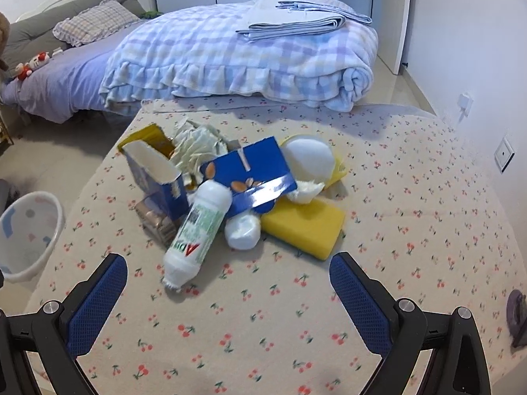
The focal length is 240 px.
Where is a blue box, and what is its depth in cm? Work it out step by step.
Position in the image: (255, 170)
Edges: (235, 150), (265, 212)
Size in the image = sqrt((265 - 235)**2 + (212 - 150)**2) = 69 px
Real size ~ 7.8 cm
Distance = focal length * real size / size in the image = 240 * 7.8 / 69 = 27.1 cm
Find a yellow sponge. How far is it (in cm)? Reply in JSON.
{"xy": [312, 225], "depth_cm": 24.8}
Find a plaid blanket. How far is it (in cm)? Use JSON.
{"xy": [192, 52], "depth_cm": 46.7}
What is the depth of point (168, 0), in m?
2.11
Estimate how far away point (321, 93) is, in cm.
41.4
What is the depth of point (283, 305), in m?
0.22
